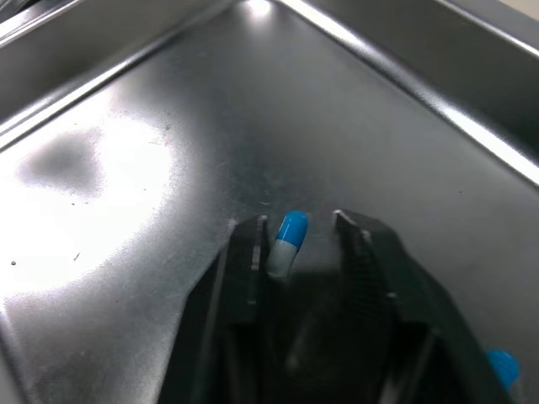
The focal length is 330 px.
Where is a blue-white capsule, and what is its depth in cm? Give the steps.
Location: (292, 231)
Opposite edges: (274, 277), (300, 211)
Size in the image = sqrt((300 - 274)^2 + (277 - 211)^2) = 71 px
Actual size ≈ 2.3 cm
Distance from the camera = focal length * actual size / size in the image = 330 * 2.3 / 71 = 10.7 cm
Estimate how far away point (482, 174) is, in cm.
10.8
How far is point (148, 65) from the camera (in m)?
0.144
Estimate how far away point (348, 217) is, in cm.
9.6
